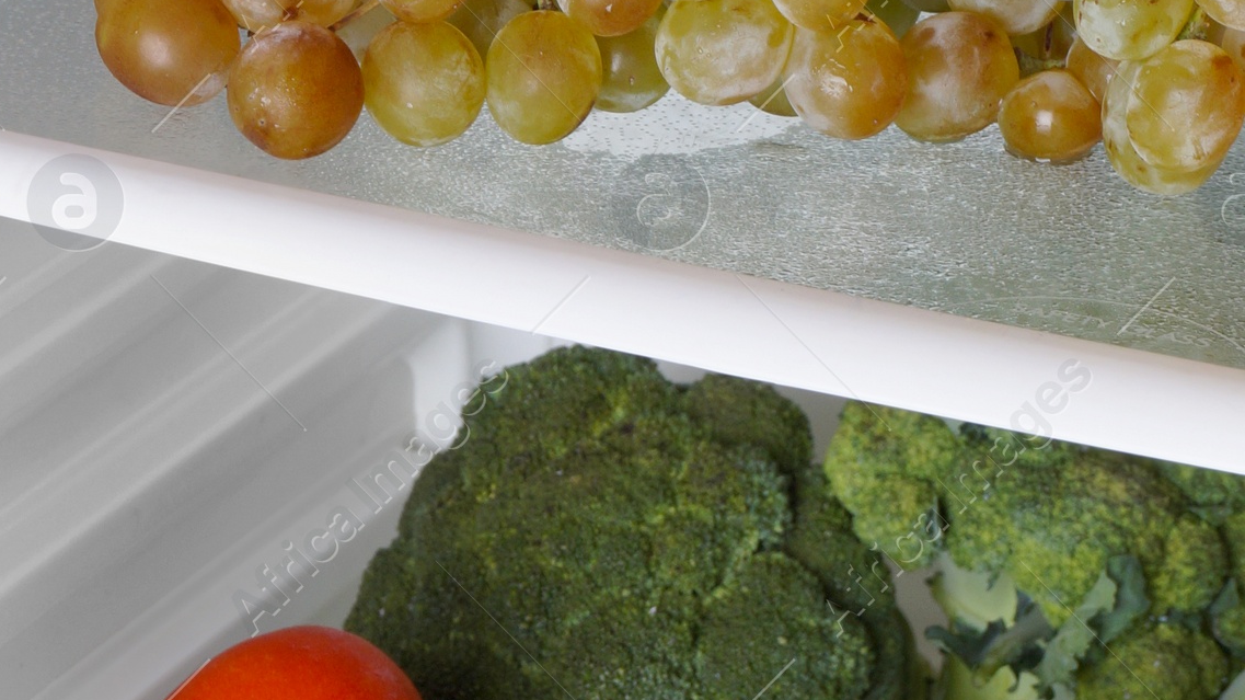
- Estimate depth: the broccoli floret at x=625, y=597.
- 99 cm.
